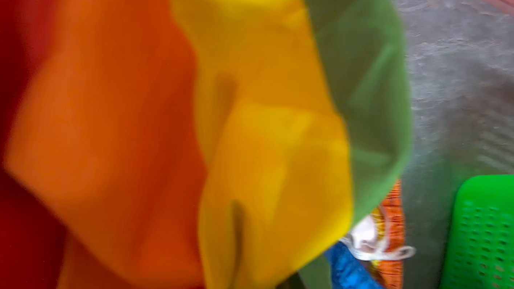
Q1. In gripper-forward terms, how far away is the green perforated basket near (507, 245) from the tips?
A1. 0.088 metres

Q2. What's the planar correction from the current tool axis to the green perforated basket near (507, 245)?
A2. Right by 0.237 metres, down by 0.107 metres

